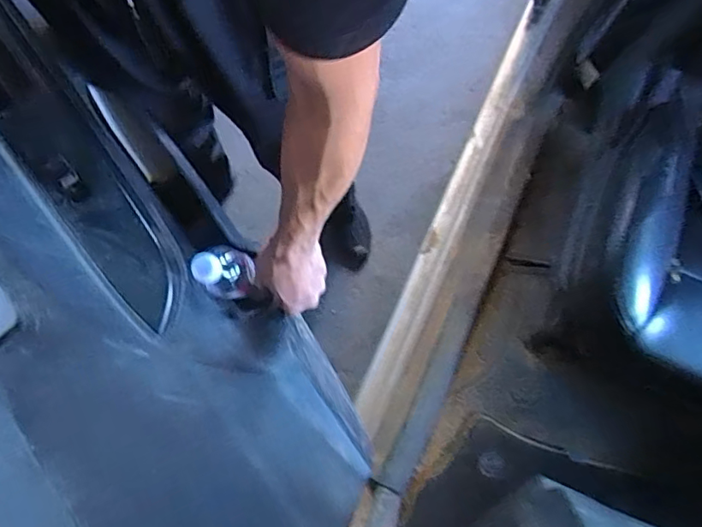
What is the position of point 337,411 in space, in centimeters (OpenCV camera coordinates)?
(-1.7, 19.4, 68.8)

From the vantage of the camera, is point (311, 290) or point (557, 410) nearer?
point (311, 290)

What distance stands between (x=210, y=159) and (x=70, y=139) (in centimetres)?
65.6

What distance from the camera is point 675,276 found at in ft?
2.259

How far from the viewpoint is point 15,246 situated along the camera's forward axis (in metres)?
0.400

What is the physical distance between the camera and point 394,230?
147.3 cm

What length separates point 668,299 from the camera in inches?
27.10

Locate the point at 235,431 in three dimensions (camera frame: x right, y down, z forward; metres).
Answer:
(-0.104, 0.152, 0.478)

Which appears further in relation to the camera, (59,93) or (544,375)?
(544,375)

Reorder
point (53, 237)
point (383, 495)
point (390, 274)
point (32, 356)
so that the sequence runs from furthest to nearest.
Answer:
point (390, 274) → point (383, 495) → point (53, 237) → point (32, 356)

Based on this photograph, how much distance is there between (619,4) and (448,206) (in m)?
0.433

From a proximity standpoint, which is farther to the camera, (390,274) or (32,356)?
(390,274)

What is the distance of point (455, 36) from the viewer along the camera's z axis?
1.690 meters

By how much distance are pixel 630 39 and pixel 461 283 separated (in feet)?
1.565

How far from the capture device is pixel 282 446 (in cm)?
52.4

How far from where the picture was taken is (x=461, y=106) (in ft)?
5.054

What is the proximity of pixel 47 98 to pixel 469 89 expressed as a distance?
4.124 feet

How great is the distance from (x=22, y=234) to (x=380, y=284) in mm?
1065

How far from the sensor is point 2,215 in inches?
16.34

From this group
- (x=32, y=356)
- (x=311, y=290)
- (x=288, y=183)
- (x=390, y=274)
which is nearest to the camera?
(x=32, y=356)

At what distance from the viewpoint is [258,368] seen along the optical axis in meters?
0.606

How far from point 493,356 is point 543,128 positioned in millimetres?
436

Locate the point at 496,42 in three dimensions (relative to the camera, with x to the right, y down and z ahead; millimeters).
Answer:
(431, -651, 1572)
